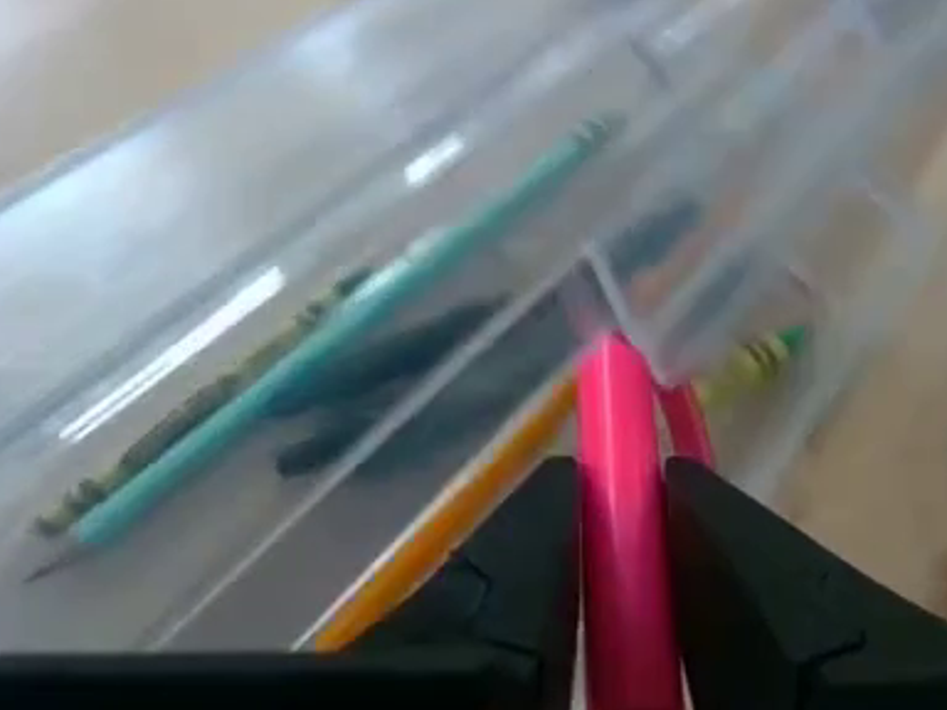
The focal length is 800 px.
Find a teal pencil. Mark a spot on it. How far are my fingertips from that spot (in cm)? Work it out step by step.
Where the fingertips would meet: at (632, 501), depth ~ 11.0 cm
Teal pencil: at (418, 269), depth ~ 21.0 cm
Ahead = object depth - fingertip depth = 21.0 - 11.0 = 10.0 cm
Right of the fingertips ~ -4.7 cm
Down from the fingertips ~ -4.3 cm
Total distance = sqrt(ahead**2 + right**2 + down**2) = sqrt(10.0**2 + (-4.7)**2 + (-4.3)**2) = 11.9 cm
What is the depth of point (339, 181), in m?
0.217
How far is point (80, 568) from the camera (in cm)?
16.4
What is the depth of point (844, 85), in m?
0.278
